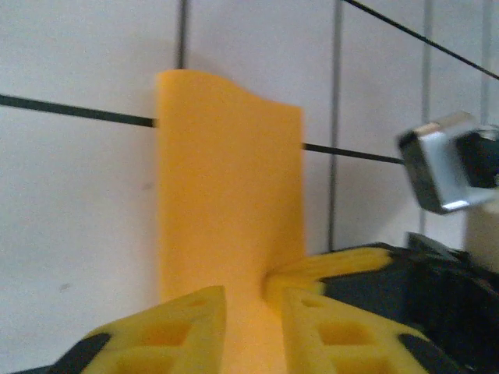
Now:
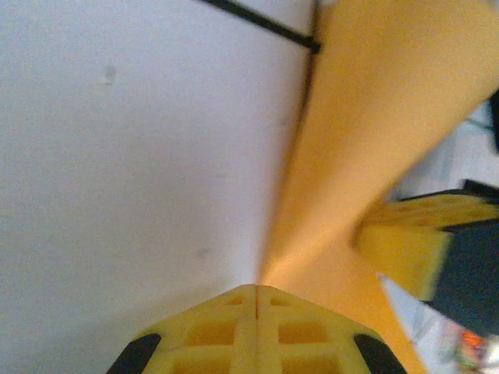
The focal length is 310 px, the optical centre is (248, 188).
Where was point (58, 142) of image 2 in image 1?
out of view
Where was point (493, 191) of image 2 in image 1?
[421, 242]
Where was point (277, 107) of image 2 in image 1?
[139, 175]
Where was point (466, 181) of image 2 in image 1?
[410, 234]
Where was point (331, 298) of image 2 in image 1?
[233, 345]
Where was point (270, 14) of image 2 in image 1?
[126, 112]
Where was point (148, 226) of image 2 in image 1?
[11, 263]
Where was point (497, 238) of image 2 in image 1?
[369, 287]
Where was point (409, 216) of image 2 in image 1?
[311, 267]
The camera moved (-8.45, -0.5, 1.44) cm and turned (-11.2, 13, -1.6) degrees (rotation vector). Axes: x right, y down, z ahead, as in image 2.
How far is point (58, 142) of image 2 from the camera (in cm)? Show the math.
In image 1: out of view, so can't triangulate
Depth ≈ 6.1 cm
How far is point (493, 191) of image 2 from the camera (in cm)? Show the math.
In image 1: (421, 242)
Lens distortion: small
With the camera's turn undone = (421, 242) rotated by (11.2, -13, 1.6) degrees = (335, 182)
Shift in x = 335 - 493 = -158 px
Pixels from centre = 335 - 248 = 87 px
Depth = (focal length * move right - pixels from centre * move ahead) / shift = (310 * (-8.45) - 87 * 1.44) / (-158) = (-2619.5 - 125.28) / (-158) = -2744.78 / (-158) = 17.4 cm
